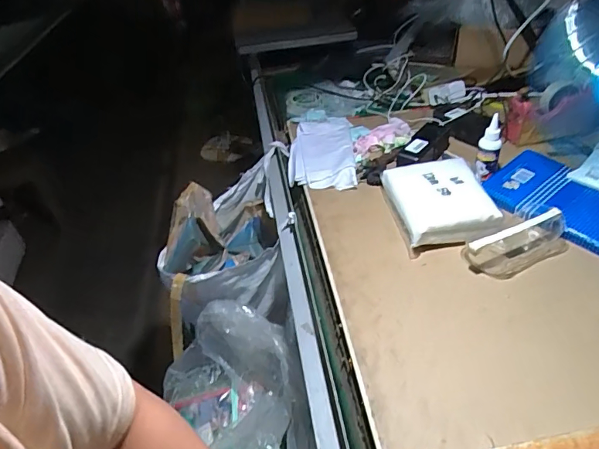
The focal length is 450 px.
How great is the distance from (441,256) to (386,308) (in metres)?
0.159

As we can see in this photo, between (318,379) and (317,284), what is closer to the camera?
(318,379)

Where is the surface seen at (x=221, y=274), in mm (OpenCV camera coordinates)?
(-158, 102, 928)

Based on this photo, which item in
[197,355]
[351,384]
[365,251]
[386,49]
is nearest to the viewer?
[351,384]

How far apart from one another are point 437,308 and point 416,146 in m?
0.410

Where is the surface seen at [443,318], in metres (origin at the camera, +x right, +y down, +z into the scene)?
(0.220, 0.144, 0.687)

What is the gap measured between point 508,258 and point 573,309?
122 mm

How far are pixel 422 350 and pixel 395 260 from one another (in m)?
0.172

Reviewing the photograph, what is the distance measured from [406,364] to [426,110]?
791 mm

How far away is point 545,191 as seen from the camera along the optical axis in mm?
853

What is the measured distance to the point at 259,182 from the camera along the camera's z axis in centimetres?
114.1

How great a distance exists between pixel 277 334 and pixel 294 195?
1.012 ft

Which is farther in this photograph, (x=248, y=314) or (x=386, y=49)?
(x=386, y=49)

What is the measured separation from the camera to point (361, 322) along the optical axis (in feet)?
2.242

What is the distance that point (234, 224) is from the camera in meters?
1.153

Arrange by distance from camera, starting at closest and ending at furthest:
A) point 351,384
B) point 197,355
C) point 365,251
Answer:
point 351,384 → point 365,251 → point 197,355

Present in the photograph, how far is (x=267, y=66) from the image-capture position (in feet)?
5.088

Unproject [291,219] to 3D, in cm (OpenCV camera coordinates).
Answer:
(-1.5, -0.9, 90.6)

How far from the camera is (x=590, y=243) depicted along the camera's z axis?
0.742 m

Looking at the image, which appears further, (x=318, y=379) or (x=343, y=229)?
(x=343, y=229)

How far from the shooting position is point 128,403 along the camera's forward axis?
37.9 cm

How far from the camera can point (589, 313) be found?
669mm

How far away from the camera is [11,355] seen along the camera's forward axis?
0.263 metres
